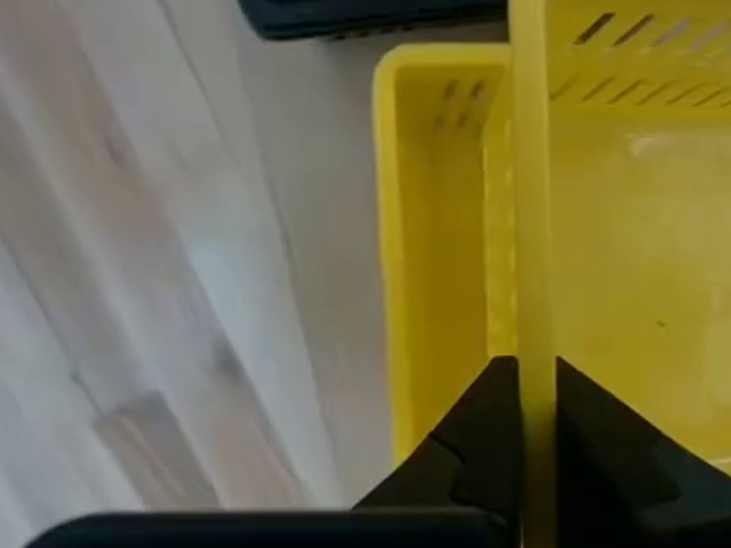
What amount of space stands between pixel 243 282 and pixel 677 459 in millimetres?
311

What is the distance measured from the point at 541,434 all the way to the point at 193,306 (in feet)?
0.975

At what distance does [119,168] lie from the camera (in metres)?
0.352

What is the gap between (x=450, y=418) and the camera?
0.080 m

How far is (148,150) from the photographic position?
13.85 inches

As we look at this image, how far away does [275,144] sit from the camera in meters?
0.354

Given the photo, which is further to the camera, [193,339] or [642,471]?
[193,339]

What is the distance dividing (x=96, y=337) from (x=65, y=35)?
6.13 inches

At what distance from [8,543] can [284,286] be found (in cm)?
19.7

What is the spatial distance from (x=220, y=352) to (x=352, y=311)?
0.245ft

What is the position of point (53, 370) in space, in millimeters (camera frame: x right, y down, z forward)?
(-161, 51, 357)

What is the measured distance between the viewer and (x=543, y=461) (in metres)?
0.084

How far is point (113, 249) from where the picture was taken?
35.4 cm

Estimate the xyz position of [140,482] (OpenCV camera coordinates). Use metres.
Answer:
(-0.120, 0.114, 0.363)

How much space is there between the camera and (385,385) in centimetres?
36.5

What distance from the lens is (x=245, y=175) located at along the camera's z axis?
354mm

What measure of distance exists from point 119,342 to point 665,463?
0.336m

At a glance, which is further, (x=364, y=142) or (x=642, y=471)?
(x=364, y=142)

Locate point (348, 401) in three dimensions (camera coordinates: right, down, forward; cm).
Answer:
(-0.8, 7.3, 36.5)

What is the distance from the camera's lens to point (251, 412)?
1.190 feet
